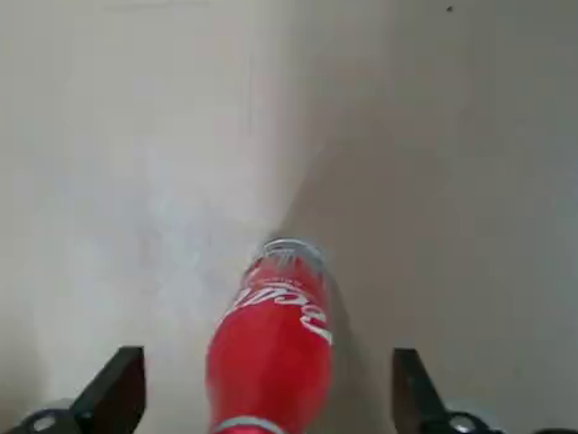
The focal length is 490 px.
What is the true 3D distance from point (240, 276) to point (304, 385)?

15.1 cm

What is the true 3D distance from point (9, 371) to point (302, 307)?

24.7 cm

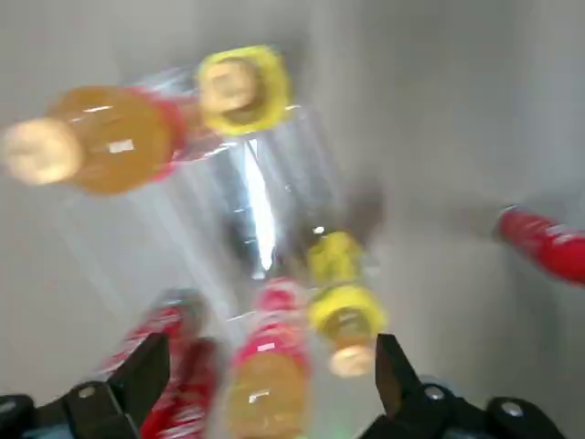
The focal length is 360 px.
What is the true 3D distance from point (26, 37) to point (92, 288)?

33.7 cm

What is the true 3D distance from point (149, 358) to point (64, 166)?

10.0 cm

